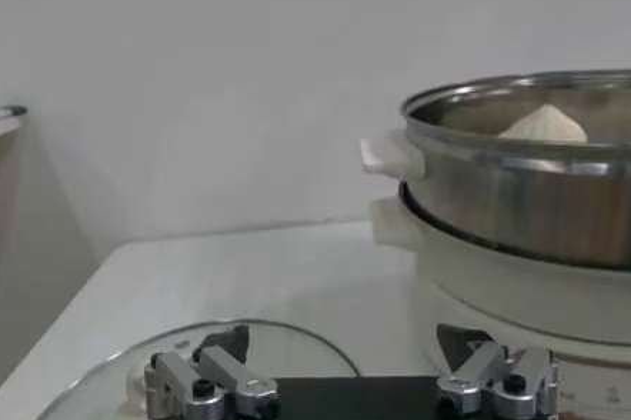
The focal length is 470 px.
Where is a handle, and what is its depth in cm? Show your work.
Location: (390, 155)
Opposite edges: (361, 155), (423, 155)
Size in pixels = 423 - 361 = 62 px
Real size ≈ 4.9 cm
Depth = focal length * real size / size in pixels = 470 * 4.9 / 62 = 37.1 cm
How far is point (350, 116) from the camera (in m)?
0.67
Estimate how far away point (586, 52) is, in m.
0.66
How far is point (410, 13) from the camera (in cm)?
62.2
